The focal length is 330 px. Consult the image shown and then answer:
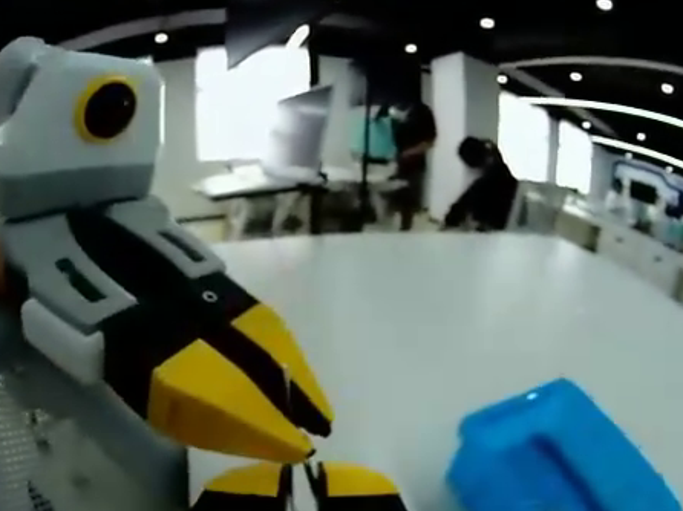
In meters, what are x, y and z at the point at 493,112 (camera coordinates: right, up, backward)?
(1.880, 1.783, -3.378)

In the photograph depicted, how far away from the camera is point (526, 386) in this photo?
274mm

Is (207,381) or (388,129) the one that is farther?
(388,129)

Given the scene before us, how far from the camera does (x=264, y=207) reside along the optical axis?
2.102 metres

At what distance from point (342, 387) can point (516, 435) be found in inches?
6.16

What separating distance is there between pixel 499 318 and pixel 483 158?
4.730 feet

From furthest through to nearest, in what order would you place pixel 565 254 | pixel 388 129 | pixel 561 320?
1. pixel 388 129
2. pixel 565 254
3. pixel 561 320

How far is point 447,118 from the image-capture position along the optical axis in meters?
3.550

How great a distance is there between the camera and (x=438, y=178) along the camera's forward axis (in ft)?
12.836

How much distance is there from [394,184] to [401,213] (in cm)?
27.0

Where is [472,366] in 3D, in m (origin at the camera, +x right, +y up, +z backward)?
(0.139, -0.109, -0.303)

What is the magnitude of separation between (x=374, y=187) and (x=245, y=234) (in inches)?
35.89

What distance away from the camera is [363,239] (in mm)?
728

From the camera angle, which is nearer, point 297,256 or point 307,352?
point 307,352

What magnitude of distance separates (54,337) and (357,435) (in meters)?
0.212

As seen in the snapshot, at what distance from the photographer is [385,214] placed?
2.301m

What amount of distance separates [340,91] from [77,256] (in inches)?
166.52

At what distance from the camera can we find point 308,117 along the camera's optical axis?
0.751 m

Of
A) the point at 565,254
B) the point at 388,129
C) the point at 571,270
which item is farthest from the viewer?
the point at 388,129

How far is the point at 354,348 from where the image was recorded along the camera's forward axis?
0.325m

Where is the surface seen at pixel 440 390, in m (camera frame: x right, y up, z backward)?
(0.093, -0.119, -0.267)

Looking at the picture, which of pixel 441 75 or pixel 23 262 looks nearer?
pixel 23 262

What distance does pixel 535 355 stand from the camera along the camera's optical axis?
0.324 metres
